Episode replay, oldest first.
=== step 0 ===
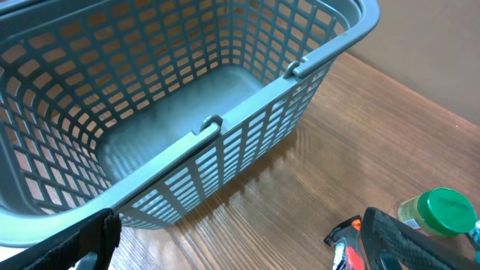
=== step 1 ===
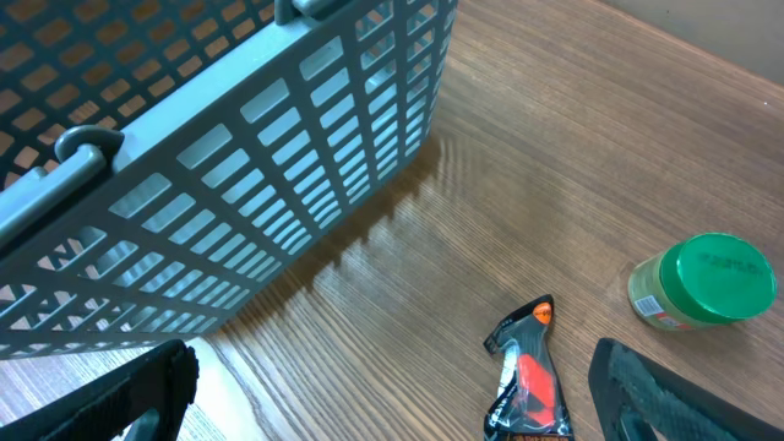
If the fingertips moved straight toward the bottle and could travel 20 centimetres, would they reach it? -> no
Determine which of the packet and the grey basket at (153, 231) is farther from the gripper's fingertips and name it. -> the packet
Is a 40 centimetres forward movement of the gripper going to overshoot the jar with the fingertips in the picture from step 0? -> yes
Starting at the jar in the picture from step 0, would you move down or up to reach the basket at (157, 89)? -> up
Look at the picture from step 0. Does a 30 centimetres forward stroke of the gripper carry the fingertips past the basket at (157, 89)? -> no
